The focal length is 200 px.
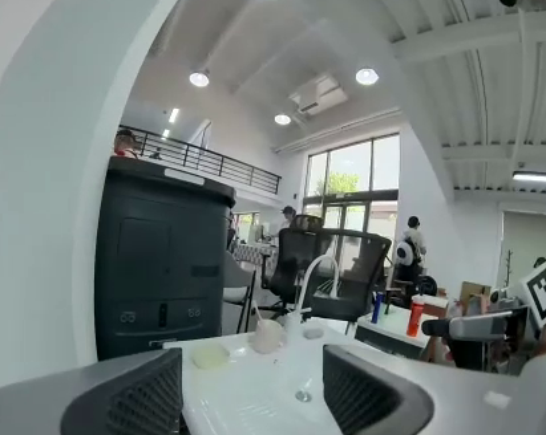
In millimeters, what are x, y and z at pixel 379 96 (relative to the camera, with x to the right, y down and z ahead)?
(2872, -3380, 4909)

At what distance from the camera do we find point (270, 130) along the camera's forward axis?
7313mm

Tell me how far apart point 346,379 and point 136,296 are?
65.2cm

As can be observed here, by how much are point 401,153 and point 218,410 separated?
20.035 feet

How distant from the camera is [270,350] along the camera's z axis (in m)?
0.559

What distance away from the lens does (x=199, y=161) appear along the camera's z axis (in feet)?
18.722

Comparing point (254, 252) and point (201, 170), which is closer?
point (254, 252)

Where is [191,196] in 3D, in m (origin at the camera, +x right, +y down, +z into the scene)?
(-0.271, -0.075, 0.650)

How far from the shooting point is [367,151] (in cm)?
588.0

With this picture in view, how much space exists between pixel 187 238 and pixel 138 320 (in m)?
0.315

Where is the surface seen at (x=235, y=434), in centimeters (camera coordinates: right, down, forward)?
(-6.1, 38.4, 22.7)

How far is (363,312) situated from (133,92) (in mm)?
6467

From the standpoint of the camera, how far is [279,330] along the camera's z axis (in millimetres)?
591

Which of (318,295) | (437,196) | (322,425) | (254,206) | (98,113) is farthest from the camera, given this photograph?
(254,206)

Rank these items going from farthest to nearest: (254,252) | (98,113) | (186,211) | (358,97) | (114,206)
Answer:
1. (358,97)
2. (254,252)
3. (186,211)
4. (114,206)
5. (98,113)

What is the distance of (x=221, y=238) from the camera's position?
0.744m

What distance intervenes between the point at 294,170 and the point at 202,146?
11.025 ft

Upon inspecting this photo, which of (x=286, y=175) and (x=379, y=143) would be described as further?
(x=286, y=175)

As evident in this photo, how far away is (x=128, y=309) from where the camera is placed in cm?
47.9

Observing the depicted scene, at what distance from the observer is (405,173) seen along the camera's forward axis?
470.8 cm

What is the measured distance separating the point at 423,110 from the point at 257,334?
2576 millimetres

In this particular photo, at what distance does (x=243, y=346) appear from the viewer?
55.7cm

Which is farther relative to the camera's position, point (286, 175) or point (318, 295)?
point (286, 175)
